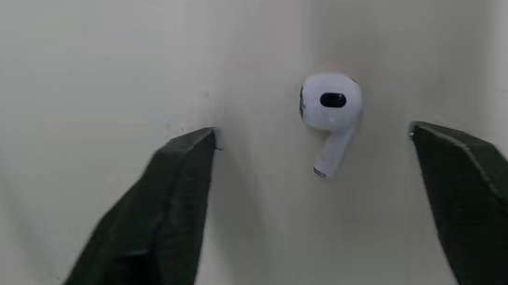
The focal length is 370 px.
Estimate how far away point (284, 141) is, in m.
0.103
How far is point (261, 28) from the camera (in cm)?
9.6
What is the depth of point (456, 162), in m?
0.078
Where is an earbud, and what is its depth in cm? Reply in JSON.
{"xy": [331, 109], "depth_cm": 9.6}
